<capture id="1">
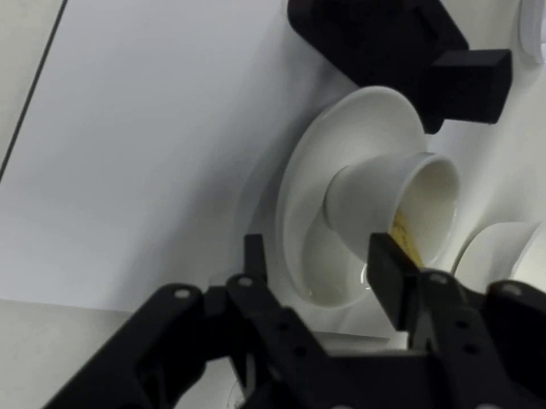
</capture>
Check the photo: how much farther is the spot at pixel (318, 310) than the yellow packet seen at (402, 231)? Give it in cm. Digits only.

6.7

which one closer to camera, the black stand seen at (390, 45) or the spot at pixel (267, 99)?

spot at pixel (267, 99)

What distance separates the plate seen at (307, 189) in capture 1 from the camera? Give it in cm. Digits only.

21.6

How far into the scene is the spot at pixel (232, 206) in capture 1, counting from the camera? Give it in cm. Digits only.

19.4

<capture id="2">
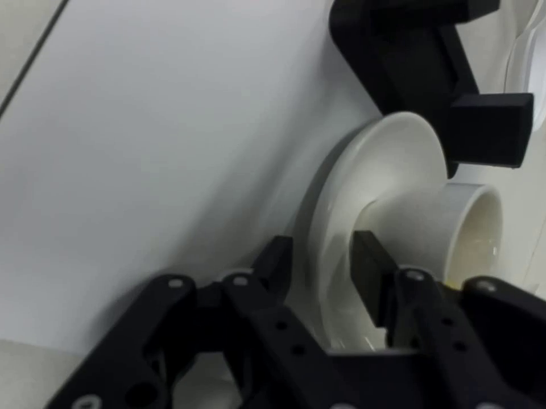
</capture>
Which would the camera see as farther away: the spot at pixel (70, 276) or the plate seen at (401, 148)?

plate seen at (401, 148)

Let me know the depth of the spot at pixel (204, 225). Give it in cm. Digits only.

14.1

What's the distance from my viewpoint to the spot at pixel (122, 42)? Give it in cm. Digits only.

10.9

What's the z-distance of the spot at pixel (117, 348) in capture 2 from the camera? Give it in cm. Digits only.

9.3

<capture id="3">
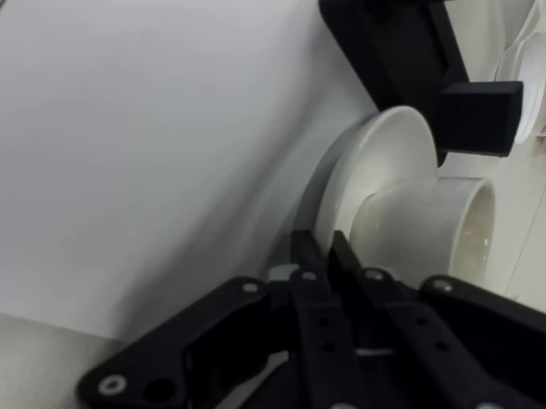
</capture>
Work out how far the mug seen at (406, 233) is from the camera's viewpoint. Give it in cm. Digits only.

17.5

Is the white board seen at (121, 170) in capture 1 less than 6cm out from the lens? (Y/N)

N.

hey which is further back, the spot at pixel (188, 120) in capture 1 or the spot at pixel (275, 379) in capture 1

spot at pixel (188, 120) in capture 1

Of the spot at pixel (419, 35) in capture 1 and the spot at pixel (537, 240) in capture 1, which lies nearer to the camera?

spot at pixel (419, 35) in capture 1

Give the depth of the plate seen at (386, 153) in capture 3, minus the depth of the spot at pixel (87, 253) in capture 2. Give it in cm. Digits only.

8.9

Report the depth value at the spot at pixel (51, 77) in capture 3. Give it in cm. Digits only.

10.0

